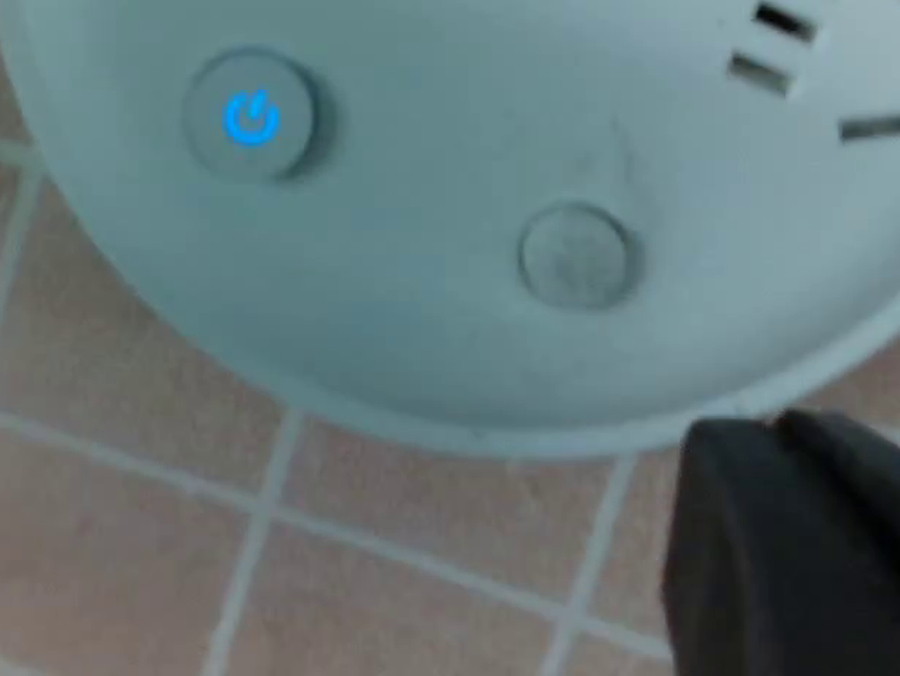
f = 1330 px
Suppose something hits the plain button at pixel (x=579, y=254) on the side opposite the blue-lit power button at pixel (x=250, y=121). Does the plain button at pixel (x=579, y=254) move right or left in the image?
left
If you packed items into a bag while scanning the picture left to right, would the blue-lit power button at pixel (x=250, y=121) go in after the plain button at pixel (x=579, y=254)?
no
